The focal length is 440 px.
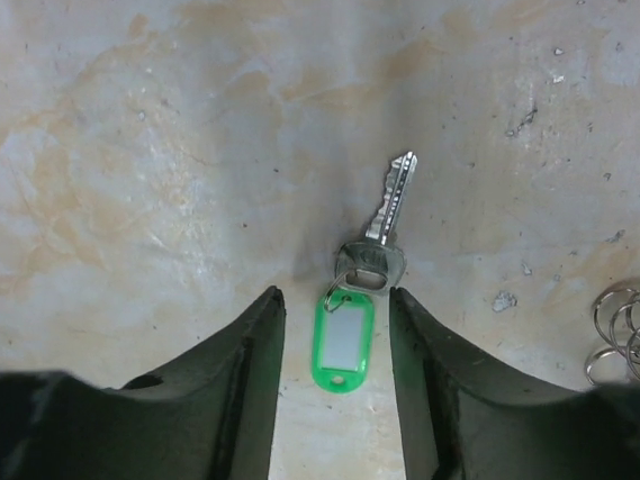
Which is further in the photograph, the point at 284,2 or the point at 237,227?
the point at 237,227

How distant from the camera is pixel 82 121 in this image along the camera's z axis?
0.145 metres

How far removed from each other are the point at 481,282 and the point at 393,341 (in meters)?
0.045

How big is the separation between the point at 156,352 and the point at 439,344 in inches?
5.00

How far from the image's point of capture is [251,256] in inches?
6.27

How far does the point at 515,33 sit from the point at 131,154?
0.126 meters

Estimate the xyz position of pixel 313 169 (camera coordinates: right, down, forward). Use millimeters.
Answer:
(-2, -23, 145)

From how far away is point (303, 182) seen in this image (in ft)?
0.482

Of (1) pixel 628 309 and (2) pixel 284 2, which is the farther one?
(1) pixel 628 309

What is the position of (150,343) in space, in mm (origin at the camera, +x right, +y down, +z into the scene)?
(-68, 42, 178)

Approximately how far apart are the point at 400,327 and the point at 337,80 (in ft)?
0.249

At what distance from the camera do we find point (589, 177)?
13.9cm

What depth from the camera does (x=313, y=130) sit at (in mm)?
140

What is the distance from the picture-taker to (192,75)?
5.37 inches

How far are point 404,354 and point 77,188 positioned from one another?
12.3cm

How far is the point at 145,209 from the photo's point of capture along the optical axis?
0.155 metres

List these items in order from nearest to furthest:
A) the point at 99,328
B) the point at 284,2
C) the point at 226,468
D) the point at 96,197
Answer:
the point at 226,468
the point at 284,2
the point at 96,197
the point at 99,328

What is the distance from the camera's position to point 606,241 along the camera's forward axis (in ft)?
0.482

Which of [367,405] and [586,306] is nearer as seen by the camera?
[586,306]

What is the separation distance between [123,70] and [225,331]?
9.0cm

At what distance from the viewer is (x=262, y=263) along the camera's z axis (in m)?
0.160

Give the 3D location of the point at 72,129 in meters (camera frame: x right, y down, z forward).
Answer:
(-0.081, -0.036, 0.146)

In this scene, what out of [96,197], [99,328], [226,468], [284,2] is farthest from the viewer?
[99,328]
